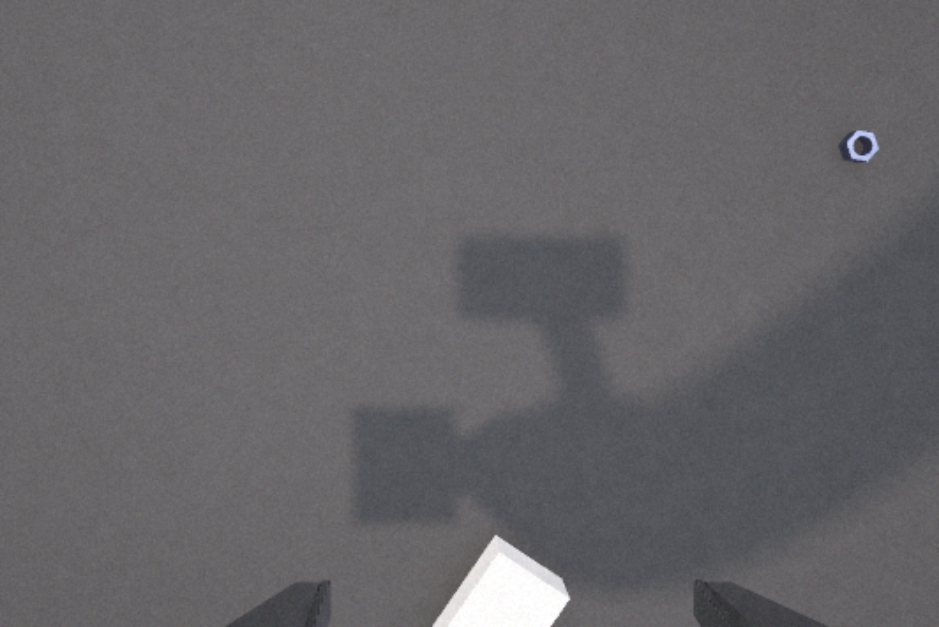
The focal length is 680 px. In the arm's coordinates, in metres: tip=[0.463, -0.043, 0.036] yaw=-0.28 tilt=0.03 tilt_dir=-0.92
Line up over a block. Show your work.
Block: pixel (489, 624)
Going straight down, the gripper lands at: (468, 408)
Error right in the image ≈ 0.005 m
Error up in the image ≈ -0.069 m
Image right, in the arm's axes = (cos(yaw), sin(yaw)) = (cos(-0.28), sin(-0.28)) = (0.961, -0.276)
Image up, in the arm's axes = (-sin(yaw), cos(yaw)) = (0.276, 0.961)
Move = error right * image right + error up * image up = 0.005 * (0.961, -0.276) + (-0.069) * (0.276, 0.961) = (-0.014, -0.068) m
Target = tip + move = (0.463, -0.043) + (-0.014, -0.068) = (0.449, -0.111) m
Distance to move = sqrt((-0.014)^2 + (-0.068)^2) = 0.069 m
Already lined up (within 0.02 m)? 0.069 >= 0.02, so no
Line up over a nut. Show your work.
Nut: pixel (865, 142)
Going straight down, the gripper lands at: (468, 408)
Error right in the image ≈ 0.136 m
Error up in the image ≈ 0.092 m
Image right, in the arm's axes = (cos(yaw), sin(yaw)) = (cos(-0.28), sin(-0.28)) = (0.961, -0.276)
Image up, in the arm's axes = (-sin(yaw), cos(yaw)) = (0.276, 0.961)
Move = error right * image right + error up * image up = 0.136 * (0.961, -0.276) + 0.092 * (0.276, 0.961) = (0.156, 0.051) m
Target = tip + move = (0.463, -0.043) + (0.156, 0.051) = (0.619, 0.008) m
Distance to move = sqrt(0.156^2 + 0.051^2) = 0.164 m
Already lined up (within 0.02 m)? 0.164 >= 0.02, so no
